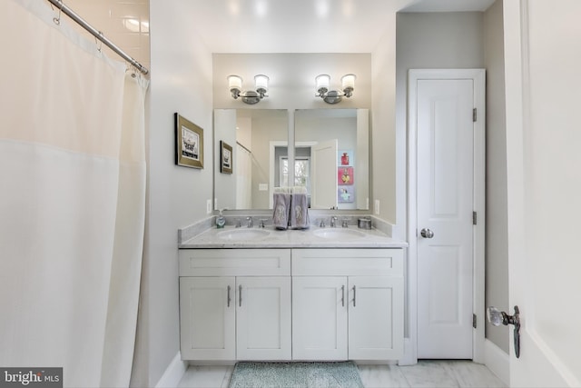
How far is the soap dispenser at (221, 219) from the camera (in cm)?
208.2
